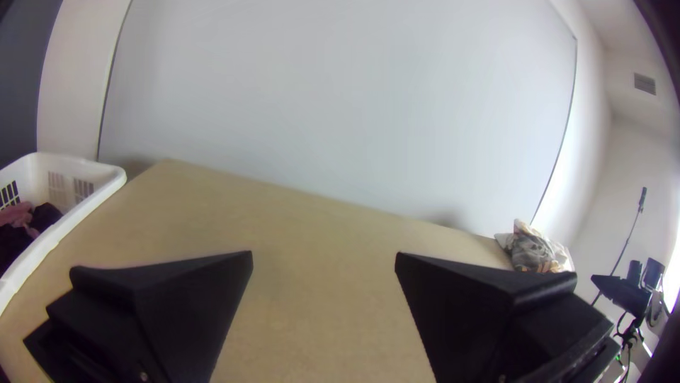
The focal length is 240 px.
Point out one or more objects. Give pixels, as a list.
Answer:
- t-shirt (535, 250)

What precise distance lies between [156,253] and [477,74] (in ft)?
3.048

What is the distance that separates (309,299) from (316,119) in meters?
0.491

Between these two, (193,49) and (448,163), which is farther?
(448,163)

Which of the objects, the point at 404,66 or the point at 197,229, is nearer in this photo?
the point at 197,229

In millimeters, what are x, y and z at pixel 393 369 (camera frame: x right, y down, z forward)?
(72, 177, 195)

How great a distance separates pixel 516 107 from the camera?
669 millimetres

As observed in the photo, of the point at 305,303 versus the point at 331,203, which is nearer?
the point at 305,303

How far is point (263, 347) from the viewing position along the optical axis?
0.613 feet

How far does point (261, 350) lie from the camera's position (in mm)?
183

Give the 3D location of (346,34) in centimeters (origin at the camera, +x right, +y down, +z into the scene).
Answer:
(6.1, -43.0, 54.7)

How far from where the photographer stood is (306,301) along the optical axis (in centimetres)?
26.0

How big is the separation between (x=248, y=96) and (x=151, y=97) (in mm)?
312

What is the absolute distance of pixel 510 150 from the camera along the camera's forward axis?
73.9 cm

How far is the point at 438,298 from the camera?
0.232ft

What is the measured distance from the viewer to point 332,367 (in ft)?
0.611

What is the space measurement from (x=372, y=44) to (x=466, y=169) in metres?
0.522

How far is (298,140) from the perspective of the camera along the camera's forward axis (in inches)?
25.65
